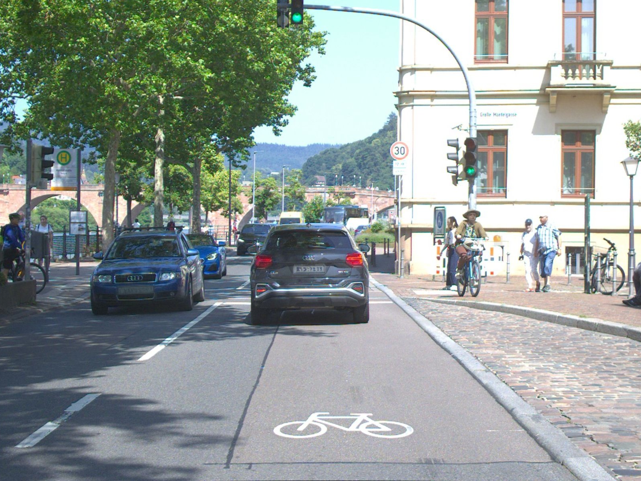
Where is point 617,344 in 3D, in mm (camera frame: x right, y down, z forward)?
(3513, 1223, 16196)

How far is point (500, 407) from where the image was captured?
36.7 feet

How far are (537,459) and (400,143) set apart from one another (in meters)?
34.1

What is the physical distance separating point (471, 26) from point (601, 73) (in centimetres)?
427

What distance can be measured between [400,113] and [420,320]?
22.2 meters

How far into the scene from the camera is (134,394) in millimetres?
12137

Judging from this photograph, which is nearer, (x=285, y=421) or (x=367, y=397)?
(x=285, y=421)

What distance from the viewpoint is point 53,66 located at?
52.0 metres

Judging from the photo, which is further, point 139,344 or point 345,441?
point 139,344

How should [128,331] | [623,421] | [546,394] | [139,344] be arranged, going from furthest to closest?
[128,331], [139,344], [546,394], [623,421]

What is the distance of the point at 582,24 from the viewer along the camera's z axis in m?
42.4

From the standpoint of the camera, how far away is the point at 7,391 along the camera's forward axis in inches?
509

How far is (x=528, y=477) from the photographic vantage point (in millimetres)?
8204

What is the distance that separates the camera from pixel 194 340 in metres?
17.8

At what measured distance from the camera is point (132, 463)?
876 centimetres

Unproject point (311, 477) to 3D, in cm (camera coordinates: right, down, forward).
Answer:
(-6, 142, 830)

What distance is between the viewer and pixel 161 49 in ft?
152

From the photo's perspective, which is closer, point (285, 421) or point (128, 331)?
point (285, 421)

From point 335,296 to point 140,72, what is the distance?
28710 millimetres

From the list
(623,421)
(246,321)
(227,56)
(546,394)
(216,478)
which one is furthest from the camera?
(227,56)

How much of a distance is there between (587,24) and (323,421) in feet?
112

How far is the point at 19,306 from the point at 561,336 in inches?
445

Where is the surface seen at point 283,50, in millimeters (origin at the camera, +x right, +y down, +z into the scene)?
(-1247, -6426, 46708)
